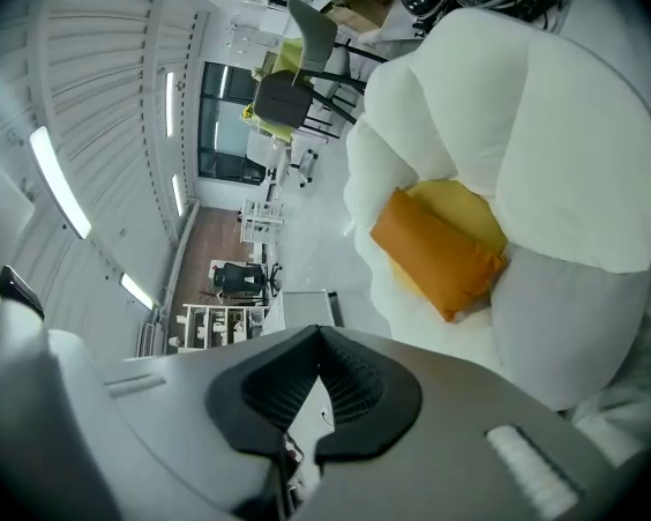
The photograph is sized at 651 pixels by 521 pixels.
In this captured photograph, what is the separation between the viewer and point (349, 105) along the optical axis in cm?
124.0

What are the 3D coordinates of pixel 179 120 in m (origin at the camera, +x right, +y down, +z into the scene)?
(-3.595, -3.334, 2.649)

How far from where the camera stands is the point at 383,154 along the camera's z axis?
473 mm

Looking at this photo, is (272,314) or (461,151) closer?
(461,151)

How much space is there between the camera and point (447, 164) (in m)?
0.368

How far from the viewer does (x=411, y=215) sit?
43.3 centimetres

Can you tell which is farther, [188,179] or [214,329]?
[188,179]

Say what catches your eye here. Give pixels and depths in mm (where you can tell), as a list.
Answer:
- seat [551, 147]
- pillow [435, 251]: 368 mm

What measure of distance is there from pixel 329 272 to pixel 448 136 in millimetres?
1307

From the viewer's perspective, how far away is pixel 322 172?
173.7 centimetres

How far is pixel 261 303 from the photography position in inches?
168.02

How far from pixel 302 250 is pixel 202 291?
349.5 cm

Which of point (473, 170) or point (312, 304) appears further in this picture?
point (312, 304)

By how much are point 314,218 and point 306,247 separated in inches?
14.63

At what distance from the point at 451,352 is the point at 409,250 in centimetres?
27.3

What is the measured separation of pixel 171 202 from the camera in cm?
328.4

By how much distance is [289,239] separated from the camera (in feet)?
9.296

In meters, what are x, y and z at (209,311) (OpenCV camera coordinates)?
(-2.653, 1.227, 3.534)
